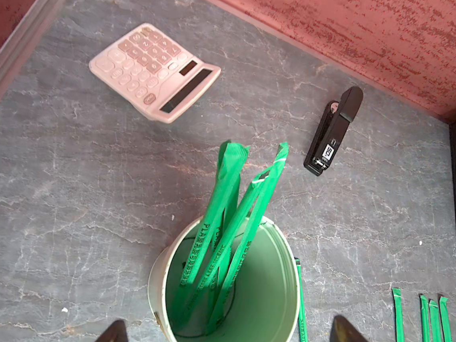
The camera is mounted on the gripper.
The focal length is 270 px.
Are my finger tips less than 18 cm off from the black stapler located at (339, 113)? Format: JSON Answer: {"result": false}
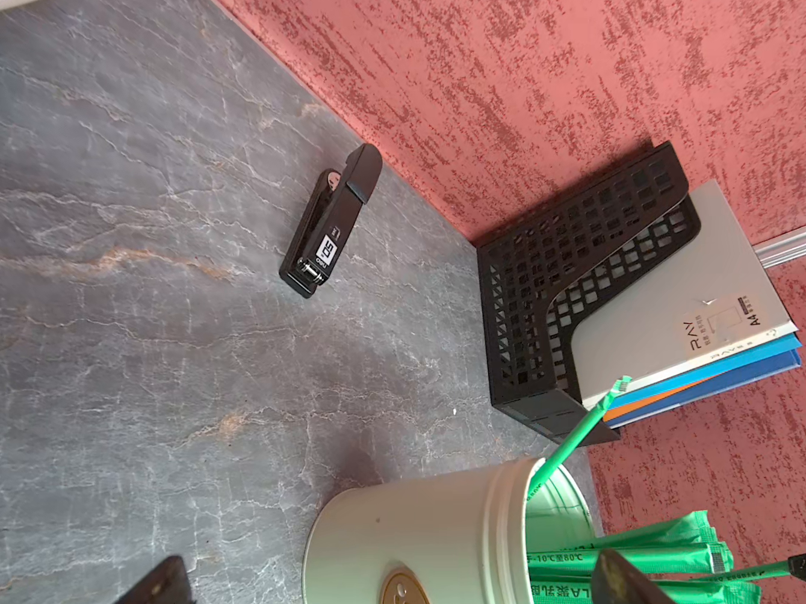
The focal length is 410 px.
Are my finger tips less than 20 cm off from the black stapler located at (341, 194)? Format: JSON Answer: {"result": false}
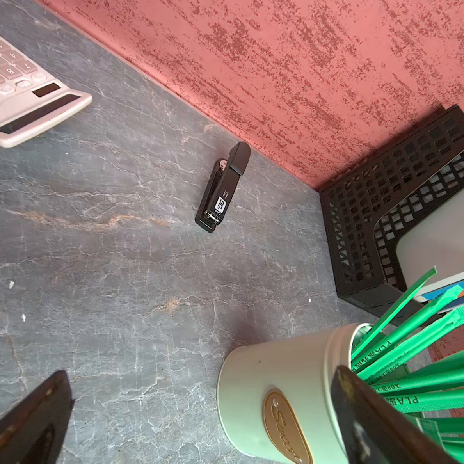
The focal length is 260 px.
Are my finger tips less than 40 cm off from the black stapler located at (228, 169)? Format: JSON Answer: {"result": true}
